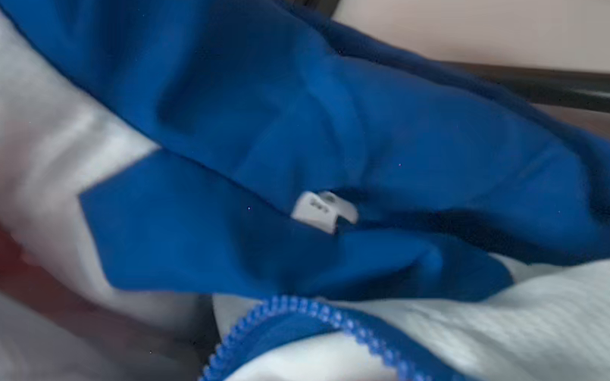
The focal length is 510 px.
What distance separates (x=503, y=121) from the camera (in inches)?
5.72

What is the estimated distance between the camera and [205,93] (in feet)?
0.39

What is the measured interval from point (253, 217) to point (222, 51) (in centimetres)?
3.8

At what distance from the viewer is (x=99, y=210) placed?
0.389ft

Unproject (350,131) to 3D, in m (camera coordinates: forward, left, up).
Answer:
(0.124, -0.011, 0.014)

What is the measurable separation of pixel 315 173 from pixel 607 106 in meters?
0.23

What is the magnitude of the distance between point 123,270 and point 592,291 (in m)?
0.10

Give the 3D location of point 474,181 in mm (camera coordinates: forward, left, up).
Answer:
(139, -46, 3)

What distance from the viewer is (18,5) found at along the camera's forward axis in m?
0.11

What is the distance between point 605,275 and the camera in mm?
110

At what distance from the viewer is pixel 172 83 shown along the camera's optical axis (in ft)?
0.38

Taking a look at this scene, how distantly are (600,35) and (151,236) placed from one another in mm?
316

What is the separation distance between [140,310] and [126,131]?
4.4cm

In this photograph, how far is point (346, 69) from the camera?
0.13m

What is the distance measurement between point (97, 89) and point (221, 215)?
1.53 inches

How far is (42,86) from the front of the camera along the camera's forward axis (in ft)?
0.36

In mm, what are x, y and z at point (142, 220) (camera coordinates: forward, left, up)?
(118, 38, -6)

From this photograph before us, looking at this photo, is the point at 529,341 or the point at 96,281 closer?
the point at 529,341

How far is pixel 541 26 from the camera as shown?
0.34 metres
